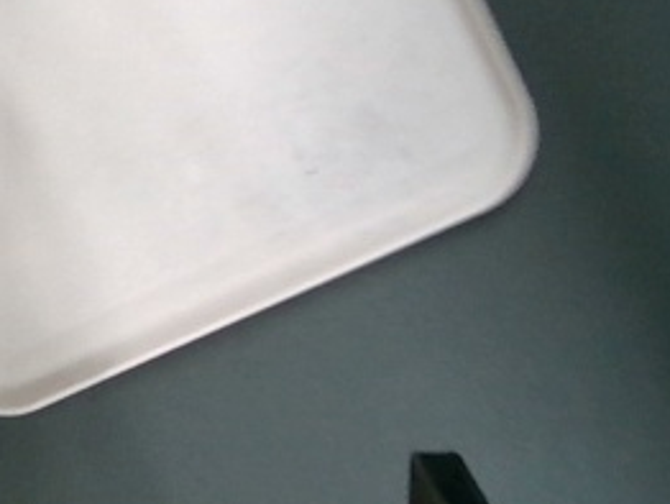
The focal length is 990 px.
> Please tell me the depth of the point at (60, 461) as seen from the camera. Tell me briefly.
Roughly 43 cm.
> I want to know how far the point at (418, 428) is from the camera. Tell me briefly.
It's roughly 44 cm from the lens.
> camera to the point at (228, 70) distance pls
Tell me briefly.
It's about 42 cm away.
> Give the depth of the point at (136, 129) relative to the camera. Tell me briefly.
Looks like 42 cm.
> Report the point-to-point distance between the point at (60, 461) and the point at (136, 129). Tell me briefly.
About 15 cm, straight-line.
> I want to know how far the point at (303, 275) is from the camera. Tell me briefly.
43 cm.
